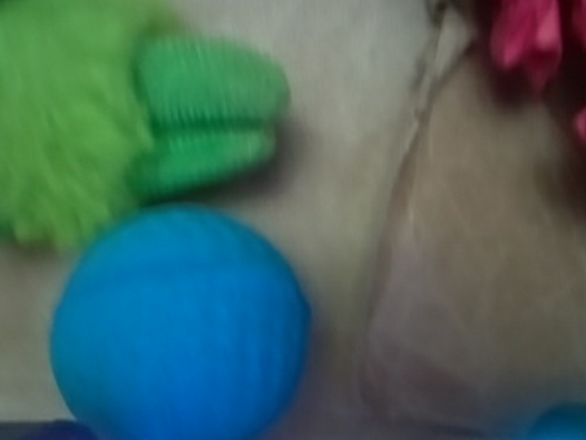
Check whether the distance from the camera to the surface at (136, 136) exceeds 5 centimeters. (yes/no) yes
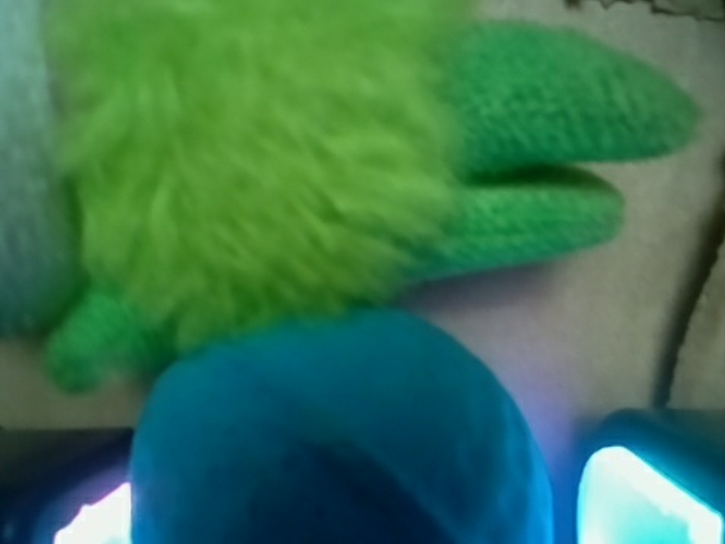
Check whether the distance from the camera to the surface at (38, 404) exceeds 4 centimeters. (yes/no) yes
